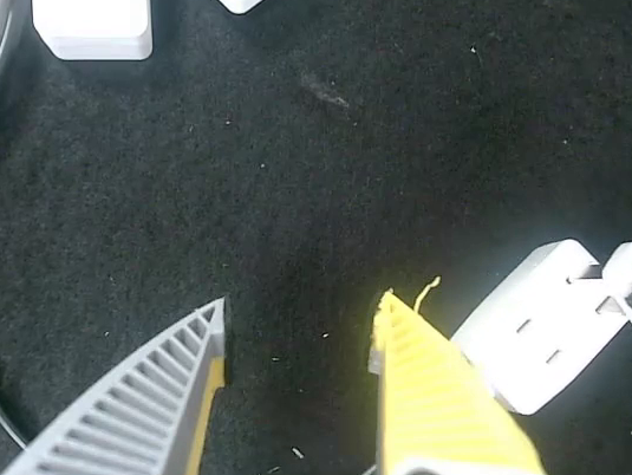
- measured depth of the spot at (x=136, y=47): 0.16 m
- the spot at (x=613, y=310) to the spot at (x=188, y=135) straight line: 0.14 m
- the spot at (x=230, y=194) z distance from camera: 0.17 m
